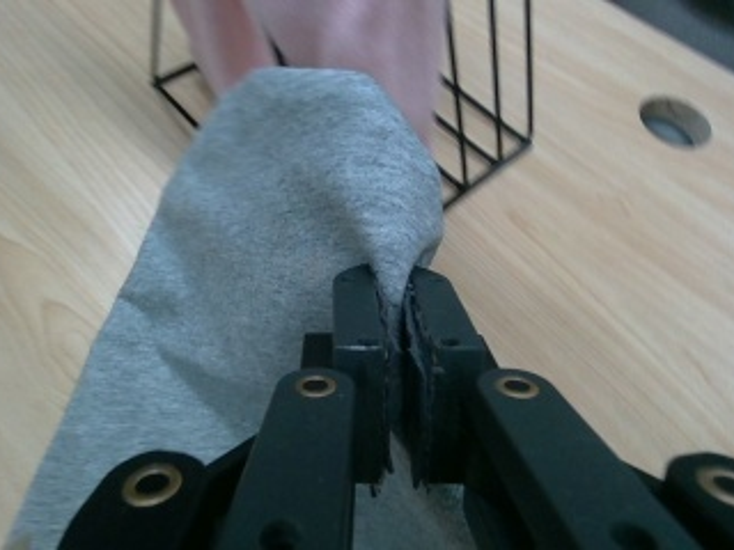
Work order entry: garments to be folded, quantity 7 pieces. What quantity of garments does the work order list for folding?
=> The work order lists 7 pieces.
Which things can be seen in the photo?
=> A grey cloth, a pink cloth, a black wire rack or basket, and a dark gripper are visible.
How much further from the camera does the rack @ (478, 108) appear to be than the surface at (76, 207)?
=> The rack @ (478, 108) sits 6.9 centimeters further back.
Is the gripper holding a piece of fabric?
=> Yes, it is.
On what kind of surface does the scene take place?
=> The scene takes place on a light surface with a wood-grain appearance.
